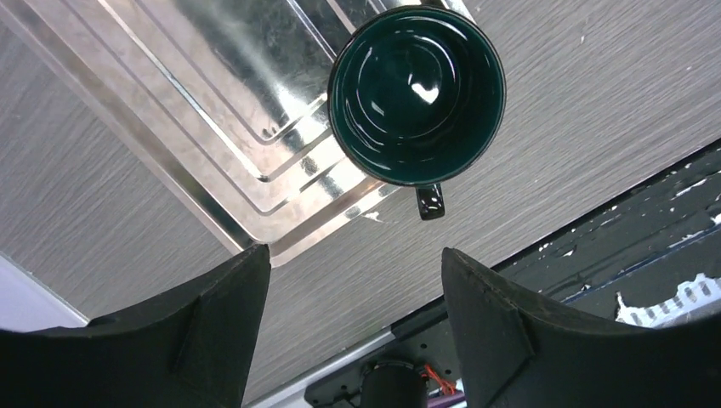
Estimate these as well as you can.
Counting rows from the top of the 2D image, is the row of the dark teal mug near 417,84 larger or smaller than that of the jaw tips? The row number is smaller for the dark teal mug near 417,84.
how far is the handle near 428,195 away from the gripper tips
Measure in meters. 0.084 m.
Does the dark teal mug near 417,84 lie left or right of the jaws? Pretty sure it's right.
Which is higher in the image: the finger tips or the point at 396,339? The finger tips are higher in the image.
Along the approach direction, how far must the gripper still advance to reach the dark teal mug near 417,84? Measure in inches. That'd be 5.5 in.
